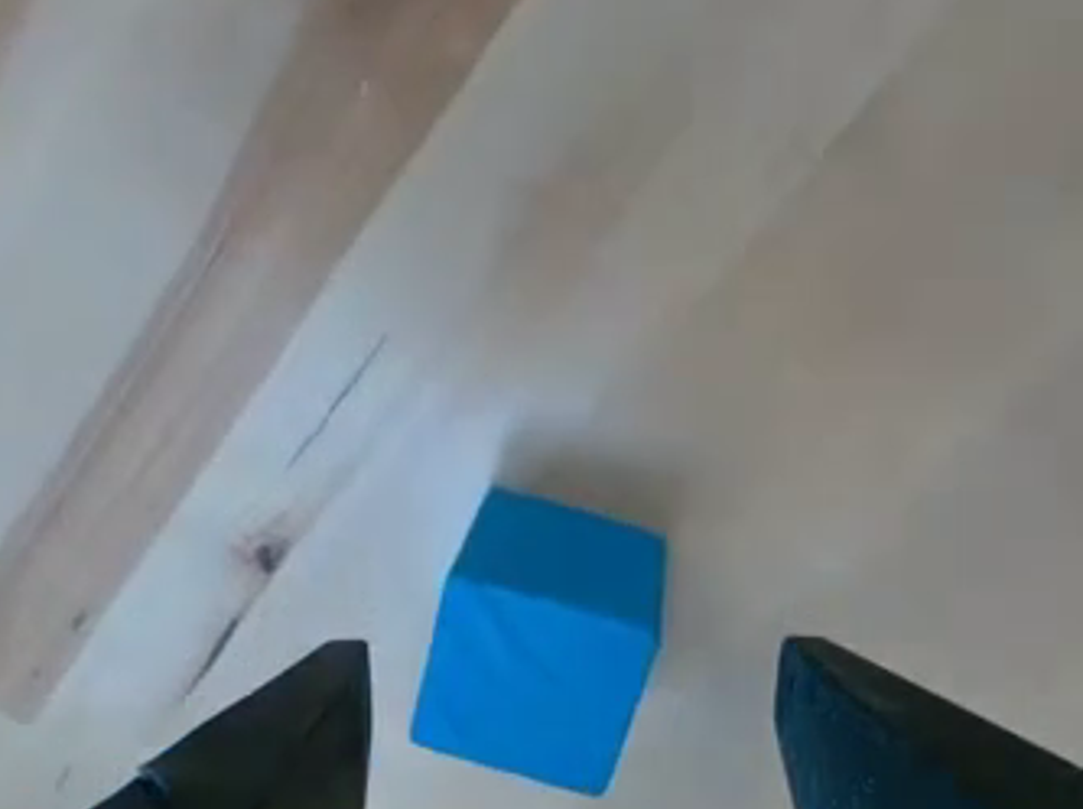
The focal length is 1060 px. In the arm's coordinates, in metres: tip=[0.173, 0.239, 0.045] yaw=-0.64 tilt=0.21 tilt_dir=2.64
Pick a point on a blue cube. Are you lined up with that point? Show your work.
Blue cube: pixel (548, 638)
Where the gripper would land: (635, 500)
Error right in the image ≈ -0.009 m
Error up in the image ≈ -0.010 m
Image right, in the arm's axes = (cos(yaw), sin(yaw)) = (cos(-0.64), sin(-0.64)) = (0.802, -0.597)
Image up, in the arm's axes = (-sin(yaw), cos(yaw)) = (0.597, 0.802)
Move = error right × image right + error up × image up = -0.009 × (0.802, -0.597) + (-0.010) × (0.597, 0.802) = (-0.013, -0.003) m
Goal = tip + move = (0.173, 0.239) + (-0.013, -0.003) = (0.160, 0.236) m
Length of the move = √((-0.013)² + (-0.003)²) = 0.013 m
Lined up (within 0.02 m)? 0.013 < 0.02, so yes
